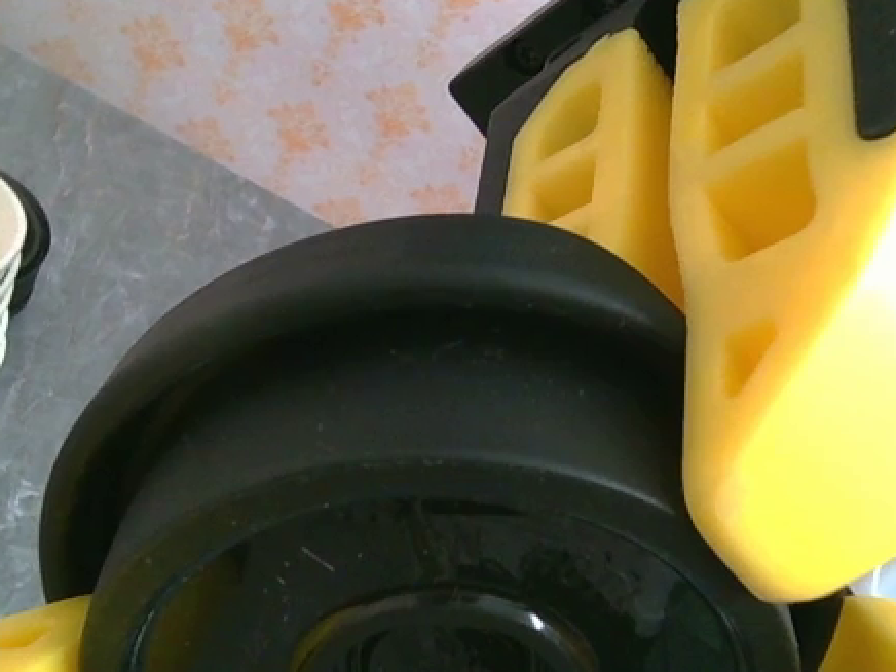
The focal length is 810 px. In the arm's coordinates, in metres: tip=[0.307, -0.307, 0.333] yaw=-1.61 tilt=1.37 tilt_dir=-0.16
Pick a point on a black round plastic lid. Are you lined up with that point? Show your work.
Black round plastic lid: at (438, 520)
Going straight down, the gripper lands at: (479, 636)
Offset right in the picture ≈ -0.018 m
Offset up in the picture ≈ -0.009 m, after correcting for the viewing angle (in raw pixels, the point is above the landing spot)
Picture right, in the arm's axes = (cos(yaw), sin(yaw)) = (cos(-1.61), sin(-1.61)) = (-0.039, -0.999)
Picture up, in the arm's axes = (-sin(yaw), cos(yaw)) = (0.999, -0.039)
Move = offset right × picture right + offset up × picture up = -0.018 × (-0.039, -0.999) + (-0.009) × (0.999, -0.039) = (-0.008, 0.018) m
Target = tip + move = (0.307, -0.307) + (-0.008, 0.018) = (0.299, -0.289) m
Length of the move = √((-0.008)² + 0.018²) = 0.01970 m
Lined up (within 0.02 m)? 0.01970 < 0.02, so yes
